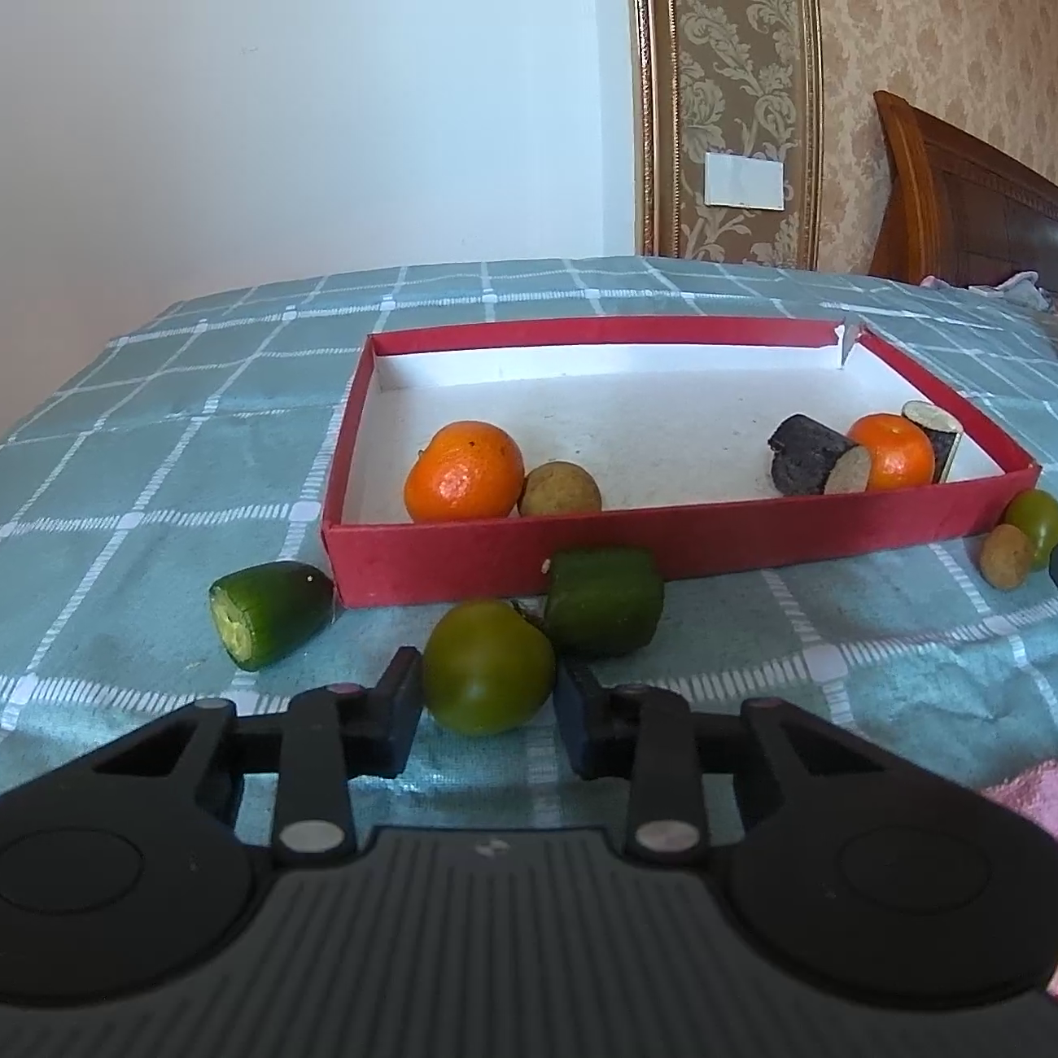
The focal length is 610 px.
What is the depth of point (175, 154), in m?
0.641
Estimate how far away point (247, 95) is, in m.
0.632
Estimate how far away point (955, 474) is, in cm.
25.2
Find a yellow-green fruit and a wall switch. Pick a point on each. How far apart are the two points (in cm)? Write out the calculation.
Yellow-green fruit: at (487, 666), depth ≈ 14.2 cm
Wall switch: at (735, 181), depth ≈ 82.3 cm
Difference in the image plane ≈ 70.4 cm
Depth difference = 82.3 - 14.2 = 68.1 cm
Total distance = sqrt(difference in the image plane^2 + depth difference^2) = sqrt(70.4^2 + 68.1^2) = 97.9 cm
